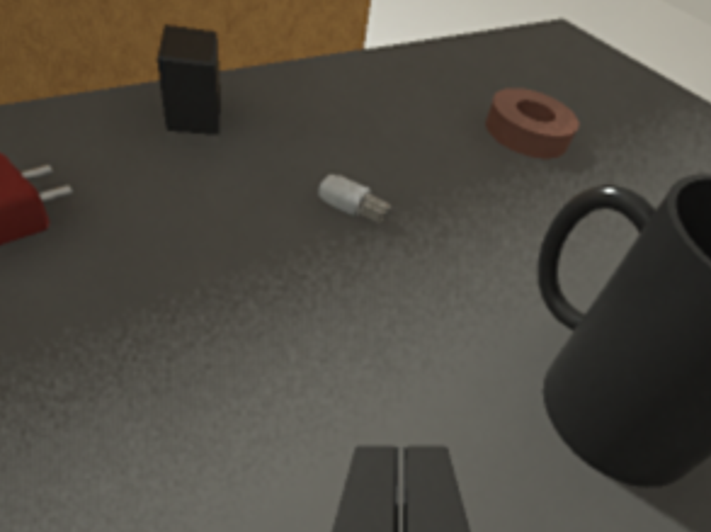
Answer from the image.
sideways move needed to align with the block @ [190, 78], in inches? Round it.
Close to 5 inches to the left.

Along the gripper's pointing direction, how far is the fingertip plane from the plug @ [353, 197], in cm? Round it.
Looks like 21 centimetres.

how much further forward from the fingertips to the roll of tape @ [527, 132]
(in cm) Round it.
Estimated 31 centimetres.

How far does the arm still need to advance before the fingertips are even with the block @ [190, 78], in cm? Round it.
Estimated 23 centimetres.

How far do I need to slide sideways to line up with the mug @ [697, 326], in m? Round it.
About 0.10 metres to the right.

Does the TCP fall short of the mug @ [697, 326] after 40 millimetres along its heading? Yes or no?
Yes.

